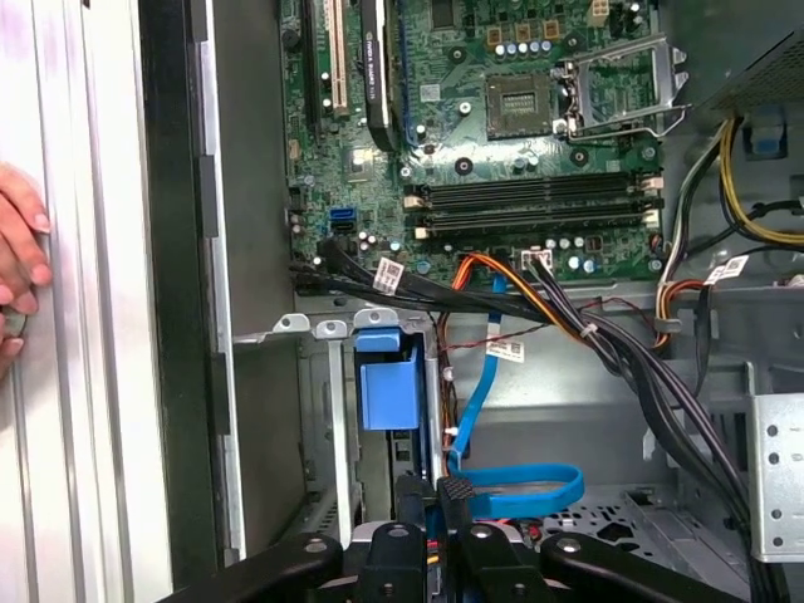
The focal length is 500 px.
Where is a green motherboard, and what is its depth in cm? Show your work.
Pixel: (481, 175)
Edge pixels: (288, 141), (656, 141)
Size in the image = 656 - 288 = 368 px
True size ≈ 24.4 cm
Distance from the camera = focal length * true size / size in the image = 500 * 24.4 / 368 = 33.2 cm
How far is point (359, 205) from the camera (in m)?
0.34
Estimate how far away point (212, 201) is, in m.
0.19
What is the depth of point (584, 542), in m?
0.11
